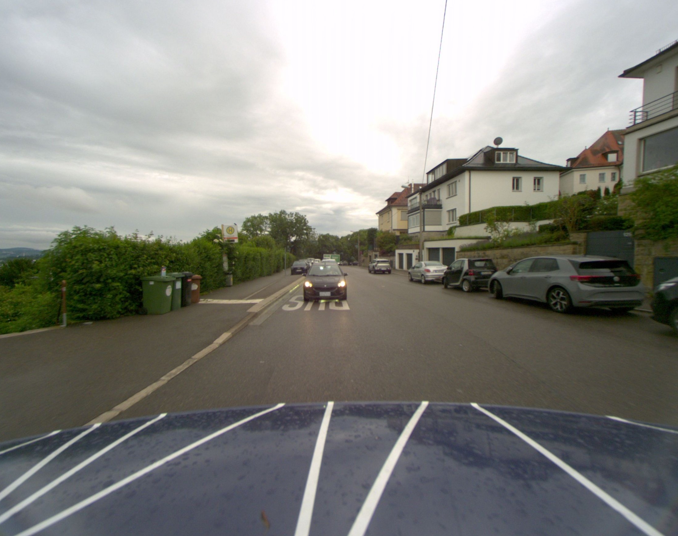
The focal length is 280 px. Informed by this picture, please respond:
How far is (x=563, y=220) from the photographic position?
14.9 meters

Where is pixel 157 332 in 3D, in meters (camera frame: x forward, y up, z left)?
(6.04, -1.40, 3.98)

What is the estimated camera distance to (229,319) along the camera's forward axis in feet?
23.8

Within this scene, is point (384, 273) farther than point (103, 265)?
Yes

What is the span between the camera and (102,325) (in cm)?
633

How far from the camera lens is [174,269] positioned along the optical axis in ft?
29.4

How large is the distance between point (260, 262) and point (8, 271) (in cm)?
3642

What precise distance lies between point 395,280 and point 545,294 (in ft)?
41.6

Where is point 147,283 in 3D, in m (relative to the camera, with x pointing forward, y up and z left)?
(7.00, -0.38, 4.91)

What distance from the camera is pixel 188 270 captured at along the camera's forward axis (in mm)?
9629

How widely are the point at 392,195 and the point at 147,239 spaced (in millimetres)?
56301

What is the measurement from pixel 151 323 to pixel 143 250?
6.67ft

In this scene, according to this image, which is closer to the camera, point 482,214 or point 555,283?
point 555,283

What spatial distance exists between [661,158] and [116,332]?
23789 mm

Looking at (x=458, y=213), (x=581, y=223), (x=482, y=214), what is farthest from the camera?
(x=458, y=213)

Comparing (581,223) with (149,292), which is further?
(581,223)

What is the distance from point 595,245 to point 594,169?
1987 inches

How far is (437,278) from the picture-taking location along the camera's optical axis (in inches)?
650

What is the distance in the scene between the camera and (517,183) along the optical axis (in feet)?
104

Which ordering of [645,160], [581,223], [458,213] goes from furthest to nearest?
1. [458,213]
2. [645,160]
3. [581,223]

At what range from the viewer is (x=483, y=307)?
8826 mm

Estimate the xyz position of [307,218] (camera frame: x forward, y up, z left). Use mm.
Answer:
(64158, 11537, 7389)

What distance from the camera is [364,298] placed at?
37.8 feet
